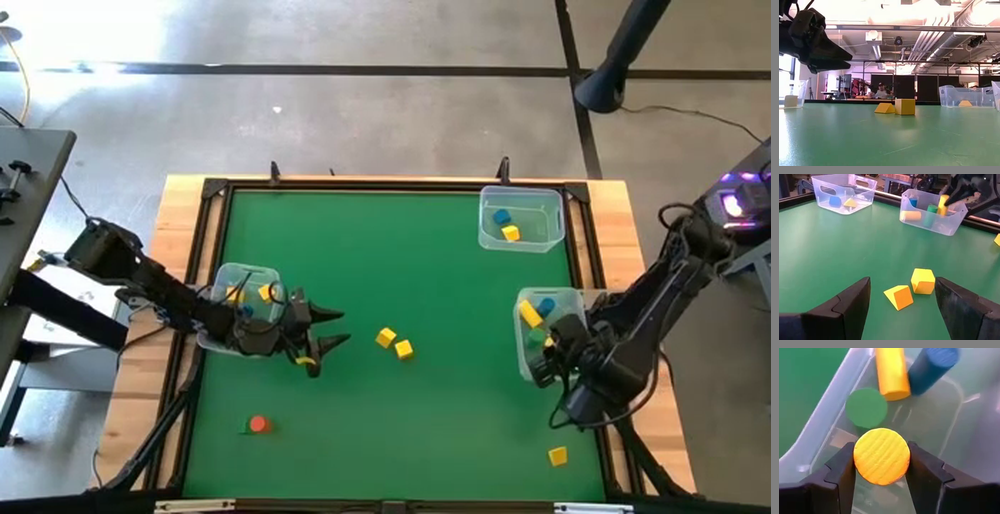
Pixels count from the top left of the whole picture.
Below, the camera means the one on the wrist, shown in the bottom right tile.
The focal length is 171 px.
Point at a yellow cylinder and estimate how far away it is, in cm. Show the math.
Position in the image: (882, 456)
Edges: (861, 436), (902, 477)
Span in the image = sqrt((902 - 861)**2 + (477 - 436)**2) = 58 px
Real span ~ 2.9 cm
Depth = focal length * real span / span in the image = 171 * 2.9 / 58 = 8.5 cm
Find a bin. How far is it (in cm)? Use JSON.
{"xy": [825, 404], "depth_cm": 19.2}
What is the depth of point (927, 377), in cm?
15.7
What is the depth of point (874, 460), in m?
0.087
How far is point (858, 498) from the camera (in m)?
0.177
